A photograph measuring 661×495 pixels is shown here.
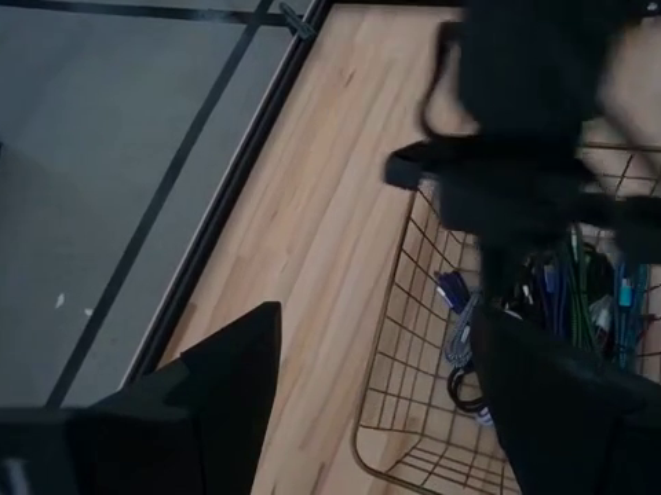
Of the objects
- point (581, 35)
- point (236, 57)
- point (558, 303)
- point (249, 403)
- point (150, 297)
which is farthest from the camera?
point (236, 57)

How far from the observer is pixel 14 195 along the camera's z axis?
84.43 inches

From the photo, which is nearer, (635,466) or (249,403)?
(635,466)

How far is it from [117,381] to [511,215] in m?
1.674

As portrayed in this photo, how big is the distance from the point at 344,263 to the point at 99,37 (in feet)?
8.208

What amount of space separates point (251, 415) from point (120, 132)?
2.246m

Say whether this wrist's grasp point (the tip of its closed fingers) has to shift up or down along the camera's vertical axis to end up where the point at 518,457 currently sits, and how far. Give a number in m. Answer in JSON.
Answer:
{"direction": "down", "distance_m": 0.020}

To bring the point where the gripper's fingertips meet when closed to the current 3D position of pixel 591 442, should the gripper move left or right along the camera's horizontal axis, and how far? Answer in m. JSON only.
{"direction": "right", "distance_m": 0.025}

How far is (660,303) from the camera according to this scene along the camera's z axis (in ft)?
1.294

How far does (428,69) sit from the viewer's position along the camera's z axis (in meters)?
0.576

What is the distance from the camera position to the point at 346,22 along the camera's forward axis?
0.656 m

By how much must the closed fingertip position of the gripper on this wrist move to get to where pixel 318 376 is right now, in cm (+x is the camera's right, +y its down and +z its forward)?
(-2.6, 11.8, 36.9)

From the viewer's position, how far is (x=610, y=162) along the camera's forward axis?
1.489 ft

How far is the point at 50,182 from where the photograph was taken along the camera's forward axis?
208.8cm

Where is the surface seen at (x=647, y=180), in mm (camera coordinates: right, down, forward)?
(317, -67, 433)

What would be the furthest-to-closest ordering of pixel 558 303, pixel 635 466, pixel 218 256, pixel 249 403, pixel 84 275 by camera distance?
pixel 84 275
pixel 218 256
pixel 558 303
pixel 249 403
pixel 635 466

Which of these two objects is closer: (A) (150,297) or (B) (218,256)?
(B) (218,256)

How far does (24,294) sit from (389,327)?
6.422 ft

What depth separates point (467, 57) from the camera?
0.179 metres

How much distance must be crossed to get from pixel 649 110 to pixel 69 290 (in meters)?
1.959

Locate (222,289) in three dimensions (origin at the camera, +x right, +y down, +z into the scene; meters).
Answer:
(-0.134, 0.052, 0.559)

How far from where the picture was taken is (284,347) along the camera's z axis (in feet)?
1.652

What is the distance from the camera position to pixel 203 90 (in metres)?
1.954

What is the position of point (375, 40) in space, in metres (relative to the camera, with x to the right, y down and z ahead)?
(0.063, -0.291, 0.624)

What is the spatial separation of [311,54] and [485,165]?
19.90 inches

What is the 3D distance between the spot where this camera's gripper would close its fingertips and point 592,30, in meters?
0.135

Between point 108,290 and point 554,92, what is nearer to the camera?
point 554,92
